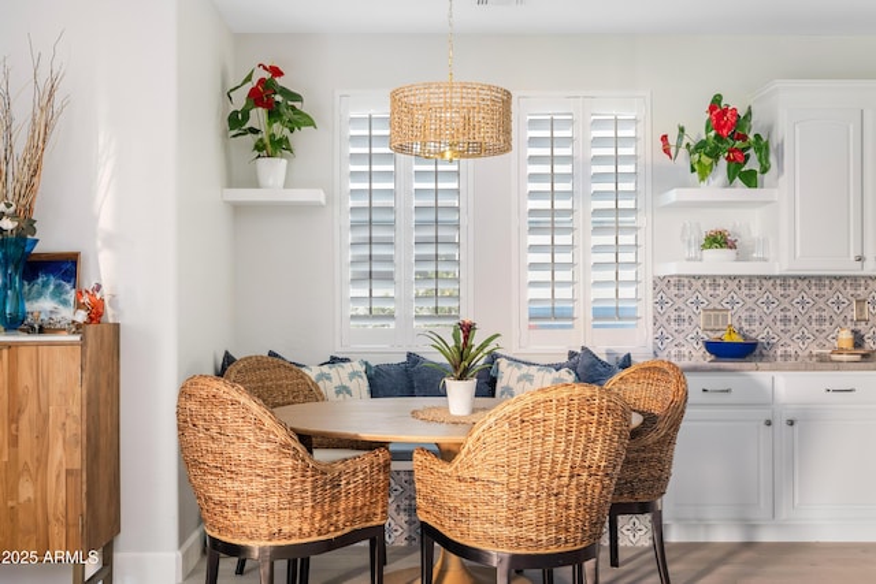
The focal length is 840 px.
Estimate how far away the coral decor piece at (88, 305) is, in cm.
322.5
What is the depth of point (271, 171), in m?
4.254
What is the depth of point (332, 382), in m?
4.129
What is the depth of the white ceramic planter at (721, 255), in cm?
432.0
